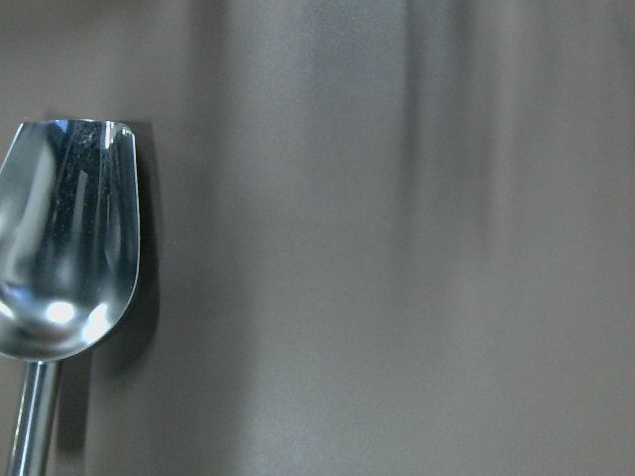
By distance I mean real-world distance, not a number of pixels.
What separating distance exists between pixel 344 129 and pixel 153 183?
0.127m

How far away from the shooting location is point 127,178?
0.912 ft

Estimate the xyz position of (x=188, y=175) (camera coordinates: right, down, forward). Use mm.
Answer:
(-84, -39, 293)

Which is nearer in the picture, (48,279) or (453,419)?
(48,279)

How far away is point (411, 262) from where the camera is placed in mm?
294

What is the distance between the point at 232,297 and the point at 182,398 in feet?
0.234

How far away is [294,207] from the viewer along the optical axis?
0.964ft

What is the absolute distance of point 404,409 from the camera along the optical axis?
292mm

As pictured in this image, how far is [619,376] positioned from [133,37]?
382mm

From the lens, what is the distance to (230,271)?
29.2cm

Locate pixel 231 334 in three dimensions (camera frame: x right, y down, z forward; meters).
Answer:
(-0.055, 0.062, 0.292)

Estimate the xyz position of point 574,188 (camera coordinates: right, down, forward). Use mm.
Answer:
(166, -31, 297)

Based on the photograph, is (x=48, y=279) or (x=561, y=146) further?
(x=561, y=146)

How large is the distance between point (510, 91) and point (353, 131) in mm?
105

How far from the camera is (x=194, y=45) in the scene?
11.61 inches

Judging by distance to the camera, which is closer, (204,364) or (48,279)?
(48,279)

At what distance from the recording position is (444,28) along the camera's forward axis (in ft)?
0.975

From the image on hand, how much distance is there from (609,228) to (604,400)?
0.111m

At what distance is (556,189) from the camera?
0.973 feet

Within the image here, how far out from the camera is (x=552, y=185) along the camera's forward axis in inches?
11.67

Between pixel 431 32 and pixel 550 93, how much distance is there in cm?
8.7
